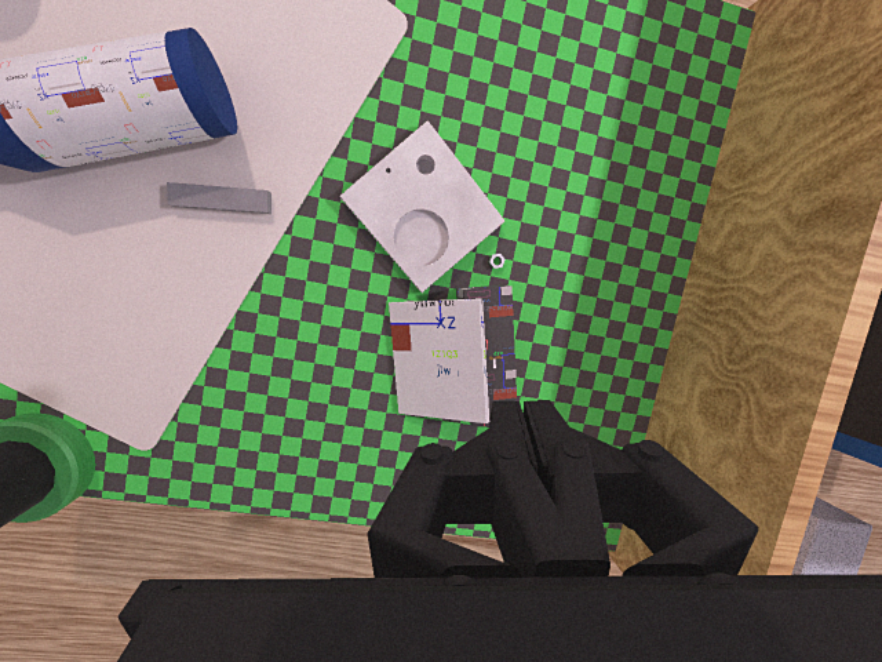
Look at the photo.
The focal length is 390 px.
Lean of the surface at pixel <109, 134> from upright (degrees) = 33°
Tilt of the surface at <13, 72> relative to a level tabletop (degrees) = 21°
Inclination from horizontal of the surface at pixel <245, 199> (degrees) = 0°
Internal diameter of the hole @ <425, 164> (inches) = 0.6 inches
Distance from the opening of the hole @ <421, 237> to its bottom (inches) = 0.3 inches
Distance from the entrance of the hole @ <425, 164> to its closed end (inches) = 0.5 inches
